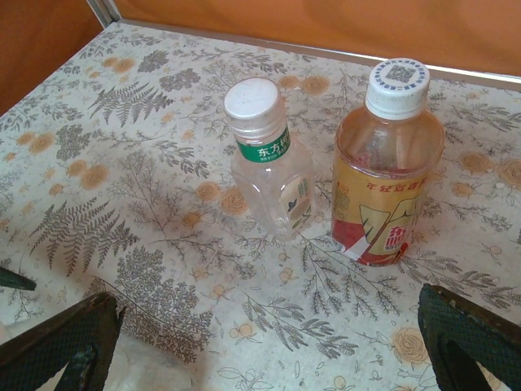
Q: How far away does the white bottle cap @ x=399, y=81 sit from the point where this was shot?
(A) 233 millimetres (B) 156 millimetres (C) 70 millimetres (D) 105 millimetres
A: B
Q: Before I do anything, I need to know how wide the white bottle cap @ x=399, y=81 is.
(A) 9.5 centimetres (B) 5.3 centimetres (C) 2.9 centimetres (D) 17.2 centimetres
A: C
